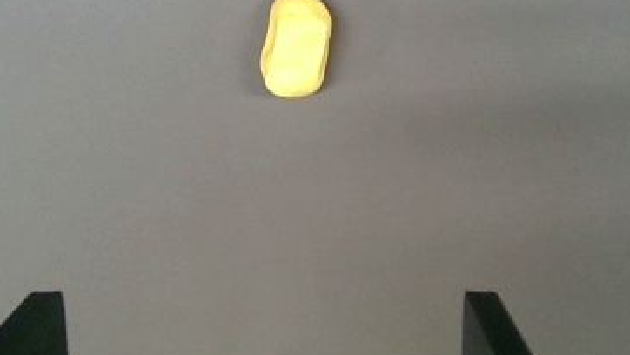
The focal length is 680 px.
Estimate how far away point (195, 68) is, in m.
0.638
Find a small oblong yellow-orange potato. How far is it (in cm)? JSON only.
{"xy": [296, 44], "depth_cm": 58.2}
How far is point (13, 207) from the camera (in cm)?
67.7
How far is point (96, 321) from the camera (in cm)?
69.9
